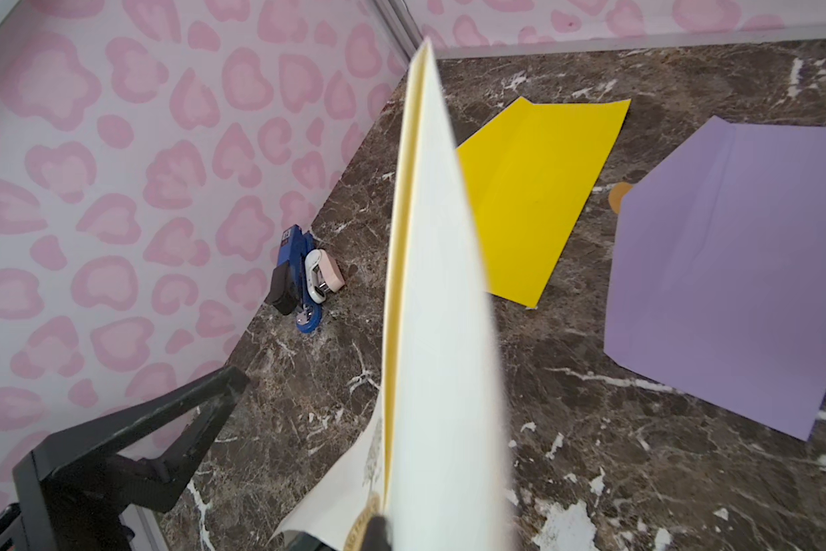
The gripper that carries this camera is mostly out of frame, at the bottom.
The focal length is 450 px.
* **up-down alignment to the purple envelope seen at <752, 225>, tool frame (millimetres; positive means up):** -24
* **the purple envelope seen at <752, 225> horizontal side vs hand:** right
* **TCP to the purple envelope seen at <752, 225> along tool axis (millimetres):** 261
